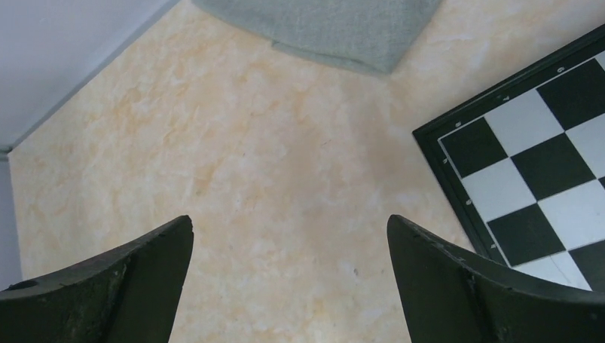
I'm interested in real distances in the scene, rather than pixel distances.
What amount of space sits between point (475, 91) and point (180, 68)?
360 mm

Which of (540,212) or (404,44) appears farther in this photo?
(404,44)

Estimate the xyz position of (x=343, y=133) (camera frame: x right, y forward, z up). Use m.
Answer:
(0.040, 0.320, 0.037)

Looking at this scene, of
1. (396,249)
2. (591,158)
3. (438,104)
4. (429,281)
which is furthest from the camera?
(438,104)

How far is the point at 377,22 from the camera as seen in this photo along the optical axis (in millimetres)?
300

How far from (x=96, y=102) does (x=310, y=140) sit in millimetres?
417

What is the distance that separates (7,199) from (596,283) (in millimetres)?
1014

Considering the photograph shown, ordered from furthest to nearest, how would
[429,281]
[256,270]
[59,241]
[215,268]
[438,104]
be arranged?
[59,241] > [215,268] > [256,270] > [438,104] > [429,281]

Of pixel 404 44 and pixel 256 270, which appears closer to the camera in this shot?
pixel 404 44

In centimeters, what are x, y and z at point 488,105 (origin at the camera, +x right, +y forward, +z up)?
(13.8, 24.3, 4.9)

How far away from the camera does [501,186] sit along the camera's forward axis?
235 millimetres

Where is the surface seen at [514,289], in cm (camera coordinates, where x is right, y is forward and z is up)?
(4.6, 7.0, -2.5)

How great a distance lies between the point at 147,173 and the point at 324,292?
310mm

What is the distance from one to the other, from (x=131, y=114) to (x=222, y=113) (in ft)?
0.616

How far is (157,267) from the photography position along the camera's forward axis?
0.108 m

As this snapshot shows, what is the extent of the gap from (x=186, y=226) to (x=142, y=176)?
0.384 meters

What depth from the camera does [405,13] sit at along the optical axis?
29.3 cm

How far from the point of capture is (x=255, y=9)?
0.381 meters

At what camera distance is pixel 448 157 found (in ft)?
0.837

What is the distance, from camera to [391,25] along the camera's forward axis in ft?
0.967

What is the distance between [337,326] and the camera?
0.315 metres

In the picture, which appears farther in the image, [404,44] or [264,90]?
[264,90]

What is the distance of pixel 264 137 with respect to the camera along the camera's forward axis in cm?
36.7
